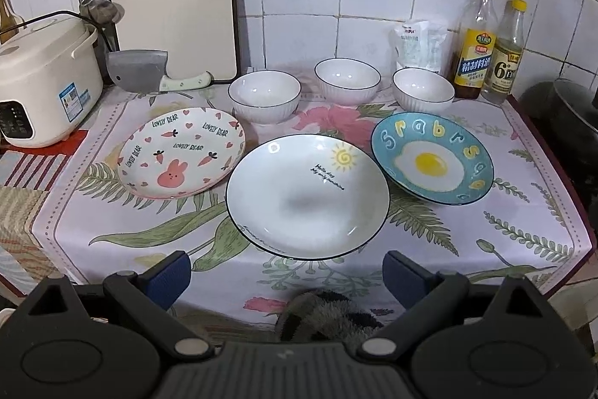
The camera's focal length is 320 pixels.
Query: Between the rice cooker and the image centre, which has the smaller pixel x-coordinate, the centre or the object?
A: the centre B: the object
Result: B
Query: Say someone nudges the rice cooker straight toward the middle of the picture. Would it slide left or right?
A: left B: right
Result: B
